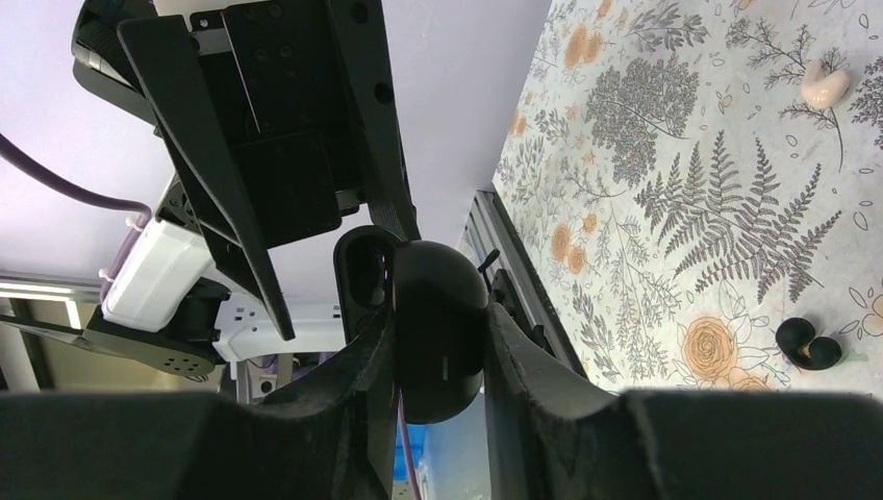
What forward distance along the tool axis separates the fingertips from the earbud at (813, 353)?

1.8 cm

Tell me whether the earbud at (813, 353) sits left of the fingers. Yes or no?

no

